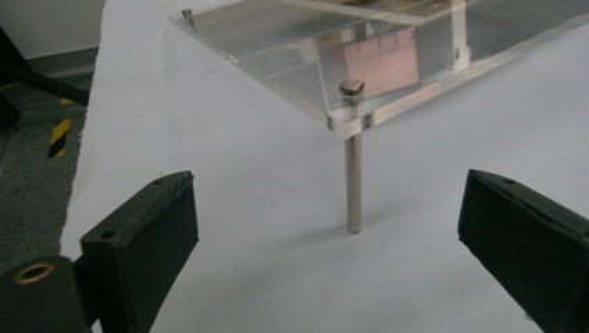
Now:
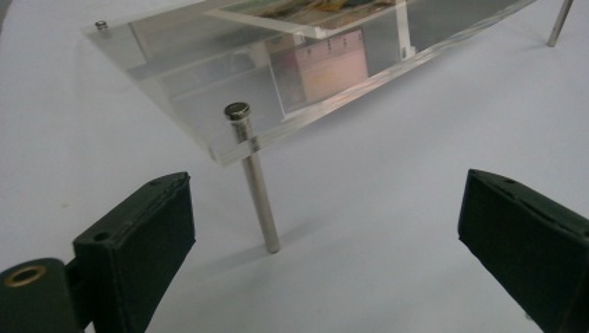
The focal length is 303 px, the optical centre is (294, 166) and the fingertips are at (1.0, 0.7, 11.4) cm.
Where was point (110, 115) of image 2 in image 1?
[197, 95]
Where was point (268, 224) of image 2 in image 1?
[356, 203]
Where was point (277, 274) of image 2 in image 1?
[355, 254]
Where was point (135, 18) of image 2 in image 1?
[216, 6]
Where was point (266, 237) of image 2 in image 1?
[349, 217]
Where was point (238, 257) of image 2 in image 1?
[320, 234]
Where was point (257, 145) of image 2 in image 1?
[370, 122]
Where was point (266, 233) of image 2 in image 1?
[350, 213]
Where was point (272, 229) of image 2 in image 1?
[358, 209]
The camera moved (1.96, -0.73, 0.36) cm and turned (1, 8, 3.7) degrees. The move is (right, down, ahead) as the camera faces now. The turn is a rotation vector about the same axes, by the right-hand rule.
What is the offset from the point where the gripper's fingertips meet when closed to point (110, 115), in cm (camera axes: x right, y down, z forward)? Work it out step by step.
Same point in image 1: (197, 95)
Lens distortion: small
Corrected for the turn = (197, 95) rotated by (-1, -8, -3.7) degrees = (144, 105)
Disparity in x = 144 - 110 = 34 px
Pixels from centre = 144 - 294 = -150 px
Depth = (focal length · move right - pixels from centre · move ahead) / disparity = (303 · 1.96 - (-150) · 0.36) / 34 = (593.88 - (-54)) / 34 = 647.88 / 34 = 19.1 cm
Right of the camera ≈ -11.8 cm
Down from the camera ≈ -3.3 cm
Offset = (right, down, depth) - fingertips = (-11.8, -3.3, 19.1) - (1.0, 0.7, 11.4) = (-12.8, -4.0, 7.7) cm
Would the fingertips close on that exact spot? no
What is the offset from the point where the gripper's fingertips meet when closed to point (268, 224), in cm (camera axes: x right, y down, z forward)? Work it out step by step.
Same point in image 1: (356, 203)
Lens distortion: small
Corrected for the turn = (356, 203) rotated by (-1, -8, -3.7) degrees = (315, 205)
Disparity in x = 315 - 268 = 47 px
Pixels from centre = 315 - 294 = 21 px
Depth = (focal length · move right - pixels from centre · move ahead) / disparity = (303 · 1.96 - 21 · 0.36) / 47 = (593.88 - 7.56) / 47 = 586.32 / 47 = 12.5 cm
Right of the camera = (x - centre x) · depth / focal length = (268 - 294) · 12.5 / 303 = -1.1 cm
Down from the camera = (y - centre y) · depth / focal length = (224 - 166) · 12.5 / 303 = 2.4 cm
Offset = (right, down, depth) - fingertips = (-1.1, 2.4, 12.5) - (1.0, 0.7, 11.4) = (-2.1, 1.7, 1.1) cm
Would the fingertips close on that exact spot? no
